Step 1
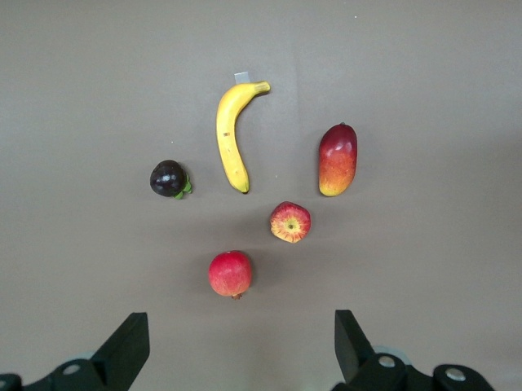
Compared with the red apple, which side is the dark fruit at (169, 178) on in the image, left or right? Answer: Left
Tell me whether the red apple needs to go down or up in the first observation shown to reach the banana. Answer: Up
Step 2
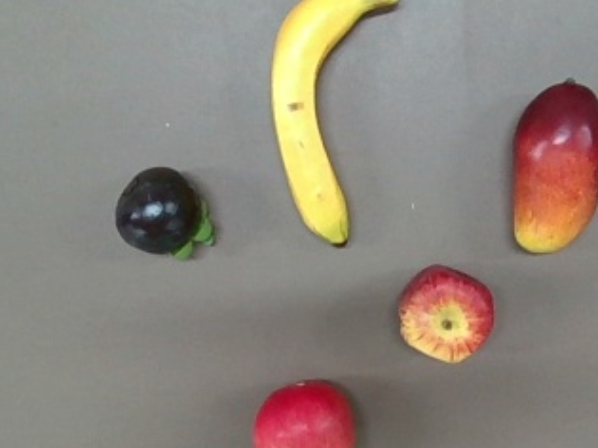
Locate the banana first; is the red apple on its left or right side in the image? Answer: Right
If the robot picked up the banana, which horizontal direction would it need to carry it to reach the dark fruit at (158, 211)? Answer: Left
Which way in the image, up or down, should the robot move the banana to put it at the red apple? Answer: Down
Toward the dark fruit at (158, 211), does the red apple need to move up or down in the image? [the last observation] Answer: Up
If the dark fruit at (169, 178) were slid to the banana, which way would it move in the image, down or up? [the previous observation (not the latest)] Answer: Up
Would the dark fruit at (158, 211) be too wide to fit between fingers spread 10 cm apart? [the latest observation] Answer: Nope
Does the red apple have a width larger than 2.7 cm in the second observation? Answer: Yep
